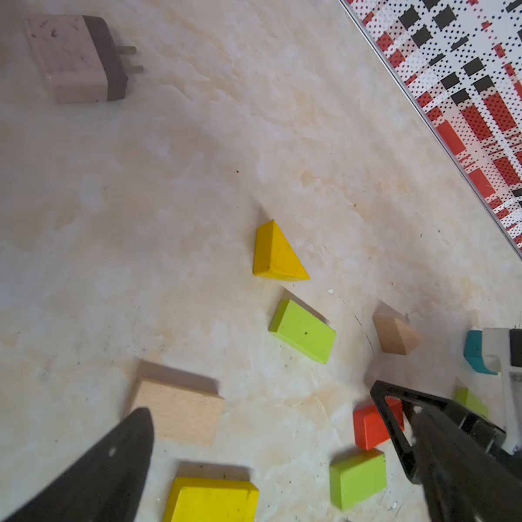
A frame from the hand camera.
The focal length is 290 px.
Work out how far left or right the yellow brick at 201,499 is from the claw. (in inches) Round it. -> Left: 2 inches
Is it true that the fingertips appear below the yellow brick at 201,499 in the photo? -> No
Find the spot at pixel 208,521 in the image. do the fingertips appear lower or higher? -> Higher
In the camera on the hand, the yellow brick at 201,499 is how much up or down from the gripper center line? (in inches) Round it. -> Down: 5 inches
